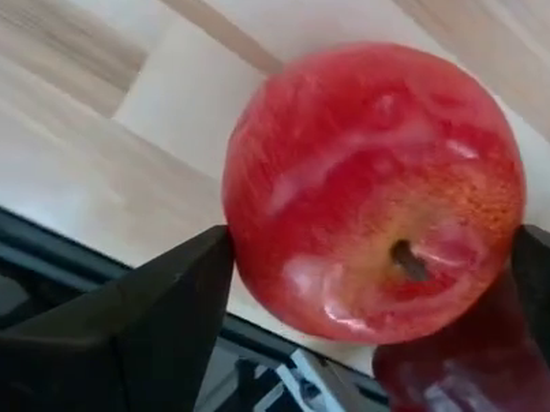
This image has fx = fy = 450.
Question: Do you know how wide the red apple is in inches?
Answer: 2.6

Question: I want to know how far the red apple is from the camera. Report lengths in inches.
Answer: 3.5

